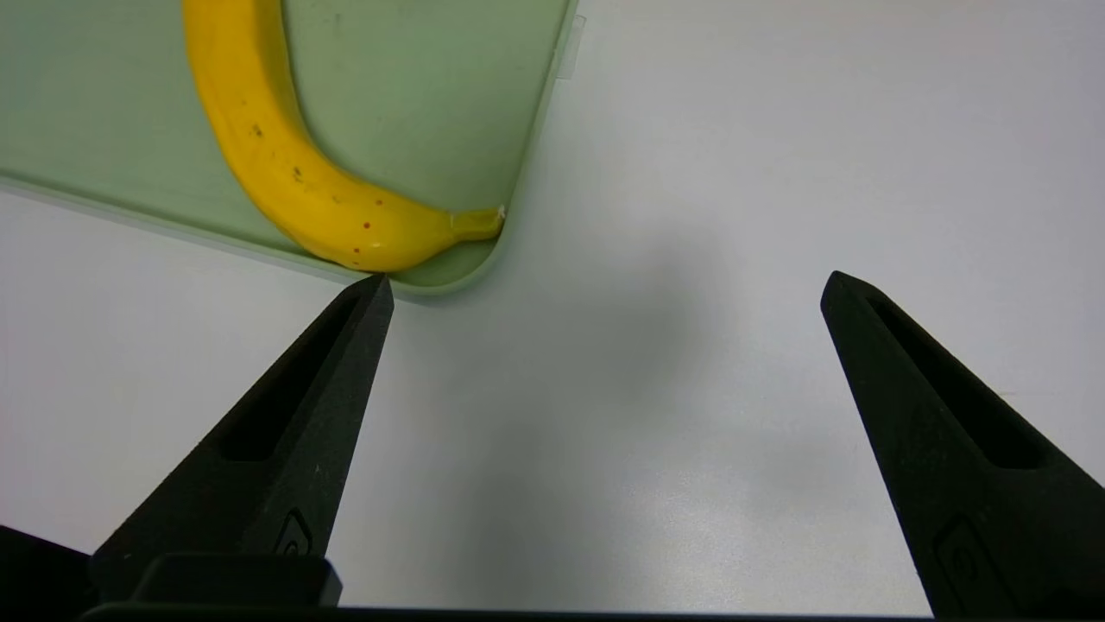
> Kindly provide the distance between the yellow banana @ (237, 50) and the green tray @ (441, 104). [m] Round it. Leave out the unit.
0.08
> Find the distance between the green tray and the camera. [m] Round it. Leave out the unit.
0.25
